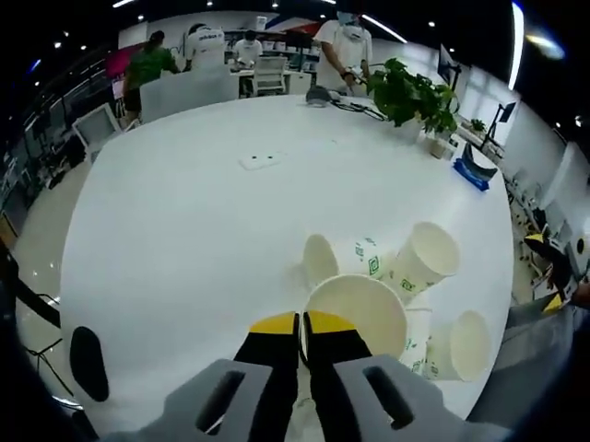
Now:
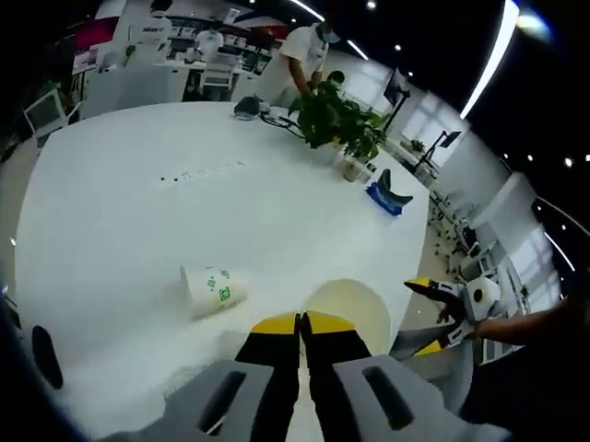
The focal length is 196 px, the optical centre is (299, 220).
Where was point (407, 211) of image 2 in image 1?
[492, 186]
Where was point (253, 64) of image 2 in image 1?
[300, 65]
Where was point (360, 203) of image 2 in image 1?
[450, 179]
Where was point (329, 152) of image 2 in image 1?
[412, 129]
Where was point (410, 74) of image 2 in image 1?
[452, 50]
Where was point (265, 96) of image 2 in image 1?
[327, 87]
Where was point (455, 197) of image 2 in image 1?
[521, 177]
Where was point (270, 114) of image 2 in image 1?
[341, 101]
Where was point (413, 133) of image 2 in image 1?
[470, 112]
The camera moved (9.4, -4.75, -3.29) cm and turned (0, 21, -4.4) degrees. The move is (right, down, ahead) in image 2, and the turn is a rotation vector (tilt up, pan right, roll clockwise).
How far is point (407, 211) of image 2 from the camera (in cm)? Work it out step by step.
In image 1: (492, 186)
Lens distortion: too large to triangulate
Depth by eye ≈ 86.2 cm
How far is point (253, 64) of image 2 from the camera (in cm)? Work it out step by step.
In image 1: (300, 65)
Lens distortion: too large to triangulate
Depth by eye ≈ 286.3 cm
